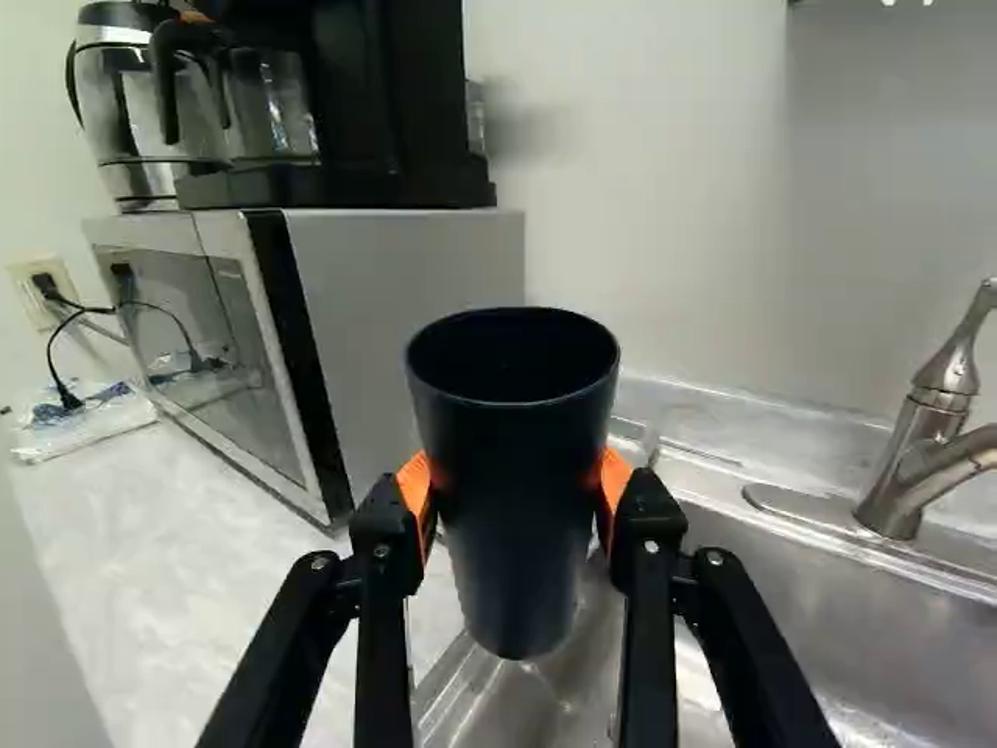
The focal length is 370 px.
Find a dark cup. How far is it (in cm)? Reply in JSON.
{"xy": [514, 468], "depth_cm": 11.0}
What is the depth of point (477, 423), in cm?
10.3
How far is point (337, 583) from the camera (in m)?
0.12
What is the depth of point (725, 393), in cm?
51.1
